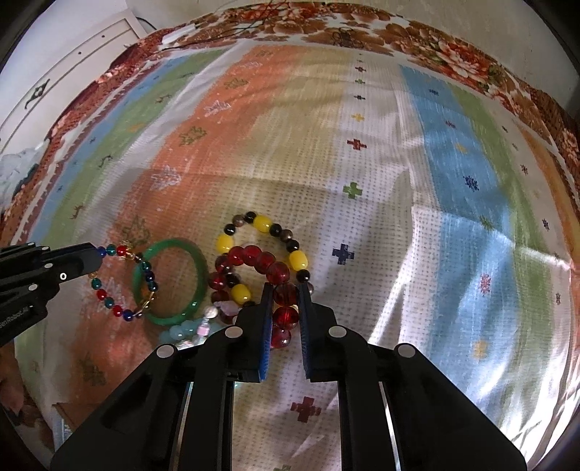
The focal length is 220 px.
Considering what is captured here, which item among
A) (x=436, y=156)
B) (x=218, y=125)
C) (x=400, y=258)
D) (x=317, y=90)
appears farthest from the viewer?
(x=317, y=90)

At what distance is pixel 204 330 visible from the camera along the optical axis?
0.433ft

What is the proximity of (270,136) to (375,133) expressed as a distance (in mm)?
114

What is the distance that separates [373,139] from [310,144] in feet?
0.227

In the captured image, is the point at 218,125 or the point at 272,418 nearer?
the point at 272,418

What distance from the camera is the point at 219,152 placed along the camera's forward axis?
0.701 feet

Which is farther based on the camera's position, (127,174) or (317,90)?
(317,90)

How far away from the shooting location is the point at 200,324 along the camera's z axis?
13.7cm

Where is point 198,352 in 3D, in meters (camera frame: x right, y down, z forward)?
(-0.029, 0.038, 0.061)

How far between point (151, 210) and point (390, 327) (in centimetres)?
23.1

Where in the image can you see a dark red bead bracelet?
(285, 300)

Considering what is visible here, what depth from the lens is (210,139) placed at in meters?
0.225

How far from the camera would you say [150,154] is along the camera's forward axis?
0.744 feet

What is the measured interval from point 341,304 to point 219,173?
0.518ft

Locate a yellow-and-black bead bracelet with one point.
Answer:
(261,225)

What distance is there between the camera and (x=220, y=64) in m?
0.327

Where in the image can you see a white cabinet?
(54,83)

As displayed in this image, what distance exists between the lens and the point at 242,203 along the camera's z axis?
0.183m

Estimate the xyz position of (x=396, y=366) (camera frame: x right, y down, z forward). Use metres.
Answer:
(0.035, 0.042, 0.057)

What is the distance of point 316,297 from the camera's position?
0.147 meters
